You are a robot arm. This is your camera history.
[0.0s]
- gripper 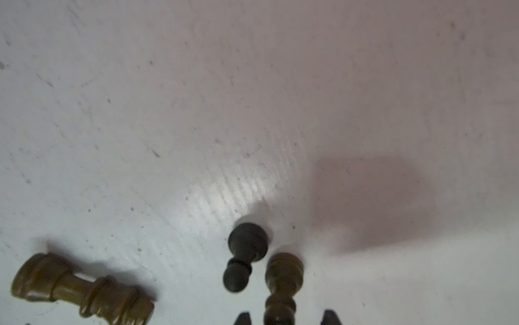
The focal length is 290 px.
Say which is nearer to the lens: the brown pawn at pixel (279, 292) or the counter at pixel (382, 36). The counter
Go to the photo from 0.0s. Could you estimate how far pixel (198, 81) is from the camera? Approx. 9.8 centimetres
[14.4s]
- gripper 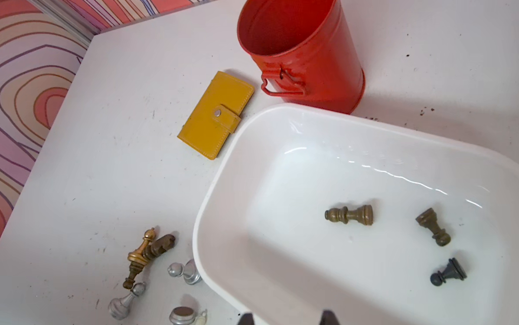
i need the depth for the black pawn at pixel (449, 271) Approx. 21.2 centimetres
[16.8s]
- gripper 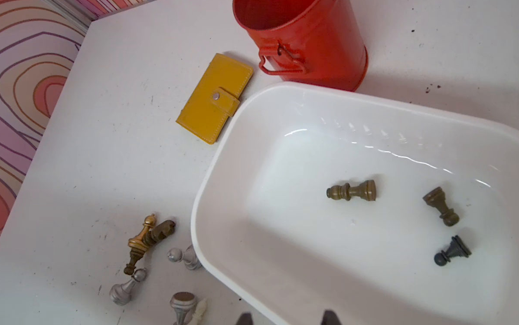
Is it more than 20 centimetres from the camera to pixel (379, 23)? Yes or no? Yes
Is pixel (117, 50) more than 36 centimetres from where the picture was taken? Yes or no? Yes
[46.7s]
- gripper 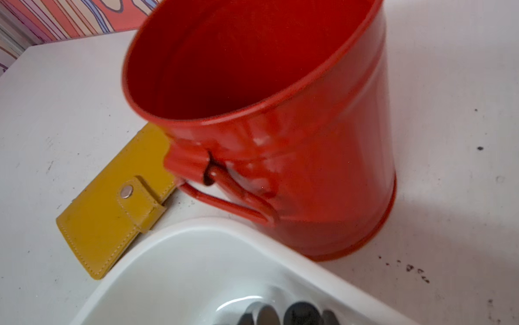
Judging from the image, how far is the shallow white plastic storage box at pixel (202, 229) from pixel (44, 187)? Approx. 26.8 centimetres
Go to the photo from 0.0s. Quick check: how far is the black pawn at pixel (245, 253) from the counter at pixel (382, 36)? Approx. 8.3 centimetres
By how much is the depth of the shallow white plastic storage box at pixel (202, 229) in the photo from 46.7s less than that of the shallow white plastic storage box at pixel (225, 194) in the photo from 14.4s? 17.3 centimetres
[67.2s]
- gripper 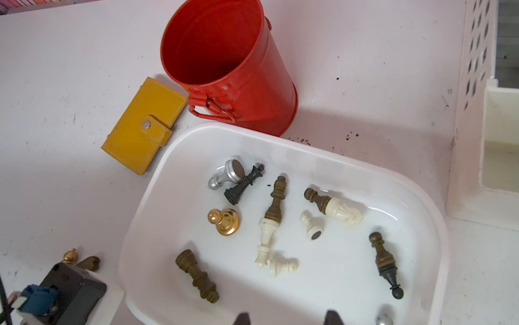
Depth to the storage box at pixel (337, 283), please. Approx. 25.6 centimetres
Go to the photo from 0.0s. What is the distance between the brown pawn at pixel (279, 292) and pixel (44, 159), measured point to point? Approx. 10.3 centimetres
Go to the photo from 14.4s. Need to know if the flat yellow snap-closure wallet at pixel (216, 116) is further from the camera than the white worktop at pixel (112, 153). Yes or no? No
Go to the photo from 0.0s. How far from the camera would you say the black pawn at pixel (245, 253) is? Approx. 11.0 centimetres
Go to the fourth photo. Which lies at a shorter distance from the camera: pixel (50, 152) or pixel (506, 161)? Pixel (506, 161)
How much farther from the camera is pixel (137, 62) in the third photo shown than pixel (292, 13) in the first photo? 46.9 centimetres
